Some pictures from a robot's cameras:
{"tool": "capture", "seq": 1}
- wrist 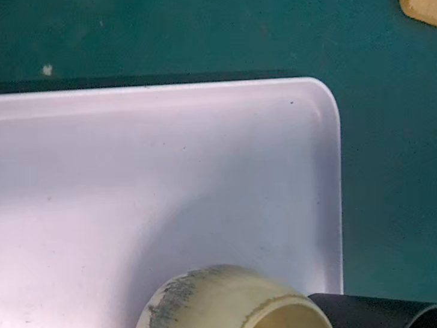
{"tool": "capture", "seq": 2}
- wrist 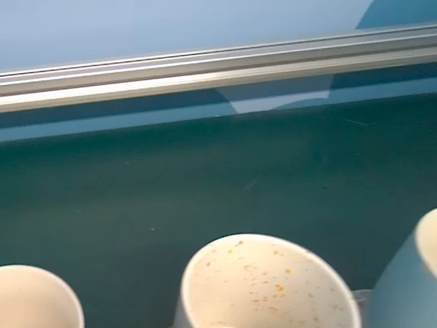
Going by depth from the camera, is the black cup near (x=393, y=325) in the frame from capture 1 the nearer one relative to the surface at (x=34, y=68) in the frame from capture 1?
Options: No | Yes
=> No
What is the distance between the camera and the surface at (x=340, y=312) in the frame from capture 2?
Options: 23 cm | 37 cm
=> 23 cm
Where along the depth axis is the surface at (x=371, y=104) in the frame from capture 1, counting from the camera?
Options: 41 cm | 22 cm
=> 41 cm
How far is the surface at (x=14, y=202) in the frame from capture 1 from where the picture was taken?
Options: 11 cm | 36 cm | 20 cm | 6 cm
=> 20 cm
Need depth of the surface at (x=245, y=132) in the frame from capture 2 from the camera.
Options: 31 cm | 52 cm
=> 52 cm
